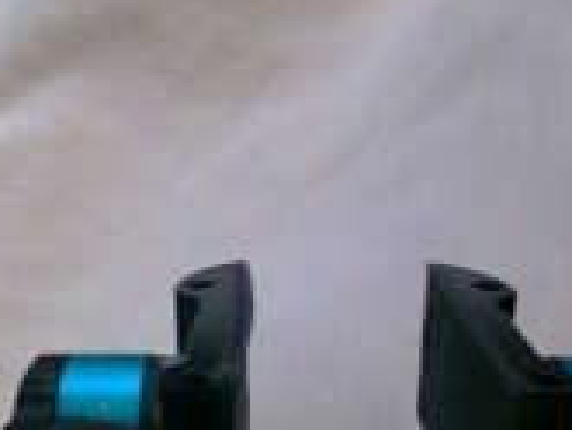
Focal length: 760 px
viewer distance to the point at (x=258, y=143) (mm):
336
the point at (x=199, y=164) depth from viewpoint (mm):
330
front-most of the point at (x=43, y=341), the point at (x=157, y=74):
point at (x=43, y=341)
